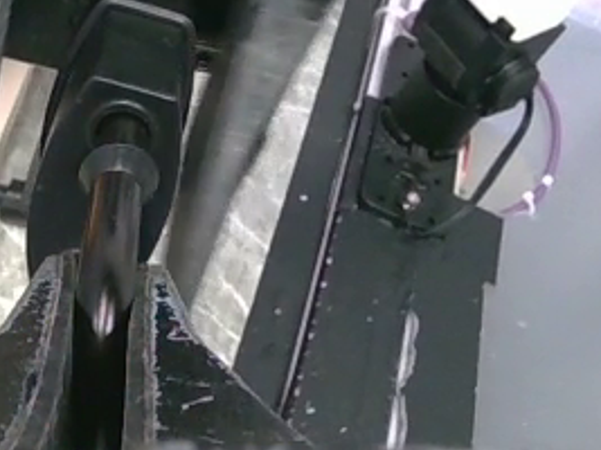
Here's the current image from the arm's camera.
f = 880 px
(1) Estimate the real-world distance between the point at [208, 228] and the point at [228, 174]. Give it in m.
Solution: 0.013 m or so.
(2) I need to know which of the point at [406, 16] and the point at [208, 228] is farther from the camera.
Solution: The point at [406, 16] is further.
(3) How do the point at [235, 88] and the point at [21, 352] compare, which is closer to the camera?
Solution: Going with the point at [21, 352].
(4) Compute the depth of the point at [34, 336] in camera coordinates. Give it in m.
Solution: The depth is 0.104 m.
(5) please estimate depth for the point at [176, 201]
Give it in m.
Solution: The point at [176, 201] sits about 0.194 m away.
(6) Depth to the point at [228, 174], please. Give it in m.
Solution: It's 0.190 m away.
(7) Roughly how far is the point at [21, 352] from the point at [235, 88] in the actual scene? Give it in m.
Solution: About 0.100 m.
